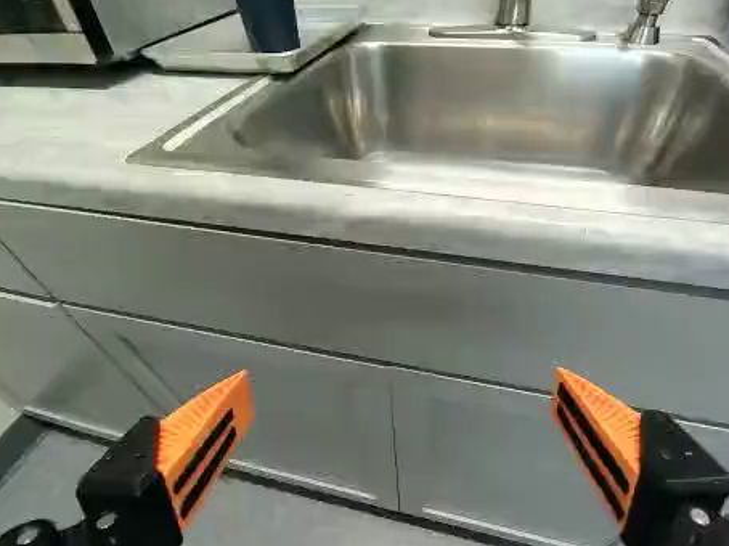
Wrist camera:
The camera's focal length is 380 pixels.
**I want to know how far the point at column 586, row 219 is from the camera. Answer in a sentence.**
It's 25.4 centimetres away.

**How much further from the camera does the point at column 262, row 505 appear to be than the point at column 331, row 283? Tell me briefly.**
57.0 centimetres more distance.

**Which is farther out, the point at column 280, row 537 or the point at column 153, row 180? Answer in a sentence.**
The point at column 280, row 537 sits farther back.

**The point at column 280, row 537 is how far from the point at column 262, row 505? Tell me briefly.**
Somewhere around 8.9 centimetres.

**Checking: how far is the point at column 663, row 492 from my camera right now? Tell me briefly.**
About 9.7 centimetres from the camera.

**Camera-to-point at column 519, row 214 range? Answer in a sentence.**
I'd estimate 26.4 centimetres.

